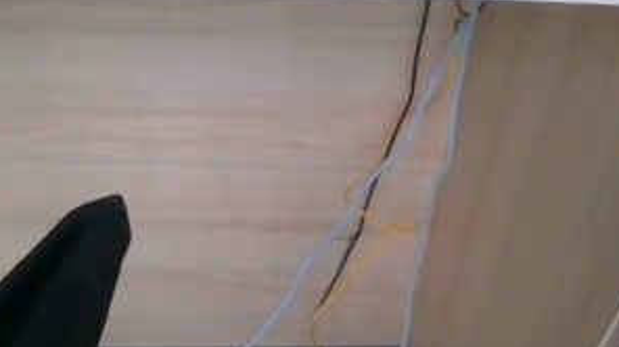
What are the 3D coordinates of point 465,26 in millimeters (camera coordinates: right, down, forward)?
(172, -161, 781)

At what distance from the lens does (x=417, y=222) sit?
39.66 inches

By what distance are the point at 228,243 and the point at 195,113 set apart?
23.7cm

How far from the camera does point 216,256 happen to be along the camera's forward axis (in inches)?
42.39

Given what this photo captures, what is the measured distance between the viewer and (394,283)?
109.7 cm

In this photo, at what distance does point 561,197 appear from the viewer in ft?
1.823

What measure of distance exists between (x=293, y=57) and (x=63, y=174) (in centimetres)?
37.2

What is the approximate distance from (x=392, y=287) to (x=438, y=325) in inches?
6.42

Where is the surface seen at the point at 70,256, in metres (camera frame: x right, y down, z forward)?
(-0.037, 0.013, 0.108)

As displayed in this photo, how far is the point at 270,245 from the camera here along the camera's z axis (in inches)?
41.70

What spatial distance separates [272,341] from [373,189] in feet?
1.304

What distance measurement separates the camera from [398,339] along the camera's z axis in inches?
47.10

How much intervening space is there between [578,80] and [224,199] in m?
0.583

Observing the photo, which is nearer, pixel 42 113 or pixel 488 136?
pixel 488 136

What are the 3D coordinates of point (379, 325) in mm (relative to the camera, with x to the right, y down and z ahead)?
(119, 265, 1169)

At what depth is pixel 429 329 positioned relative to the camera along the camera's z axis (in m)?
1.010

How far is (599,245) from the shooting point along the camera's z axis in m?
0.487

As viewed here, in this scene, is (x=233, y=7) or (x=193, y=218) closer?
(x=233, y=7)

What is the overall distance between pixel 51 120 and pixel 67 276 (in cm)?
86.7

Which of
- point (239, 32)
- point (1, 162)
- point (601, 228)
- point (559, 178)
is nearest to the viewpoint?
point (601, 228)

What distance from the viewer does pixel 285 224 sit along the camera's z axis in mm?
1028

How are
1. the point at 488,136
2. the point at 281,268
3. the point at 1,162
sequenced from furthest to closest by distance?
the point at 281,268
the point at 1,162
the point at 488,136
